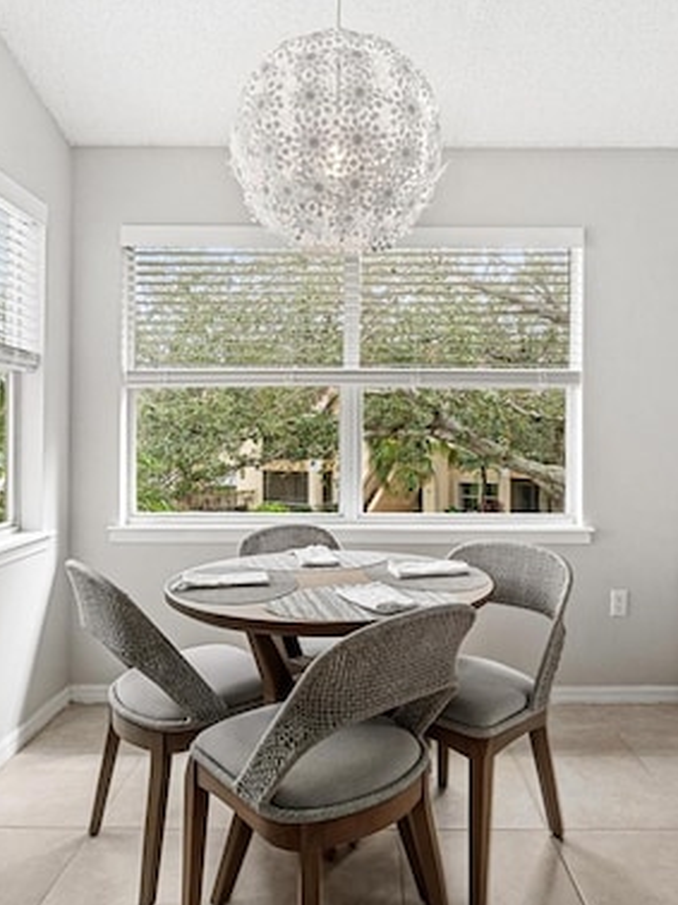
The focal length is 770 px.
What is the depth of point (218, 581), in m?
2.12
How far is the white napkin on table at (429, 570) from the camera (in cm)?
226.4
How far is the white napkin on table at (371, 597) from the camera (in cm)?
195.3
